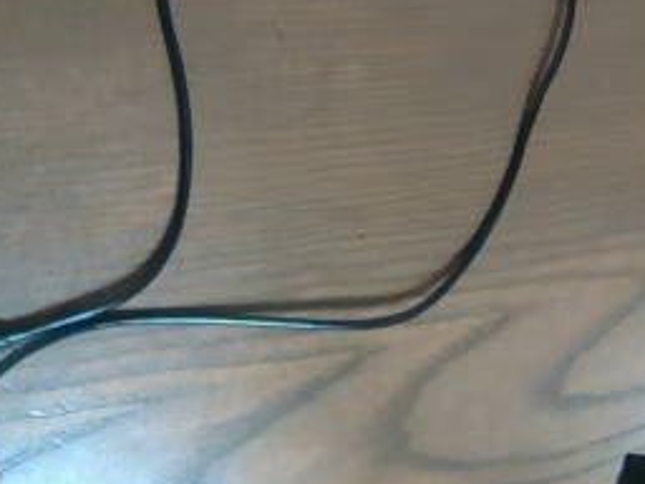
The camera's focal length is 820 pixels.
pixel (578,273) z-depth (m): 0.43
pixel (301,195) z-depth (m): 0.36
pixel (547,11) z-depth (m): 0.42
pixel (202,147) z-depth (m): 0.34
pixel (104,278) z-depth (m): 0.32
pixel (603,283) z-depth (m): 0.44
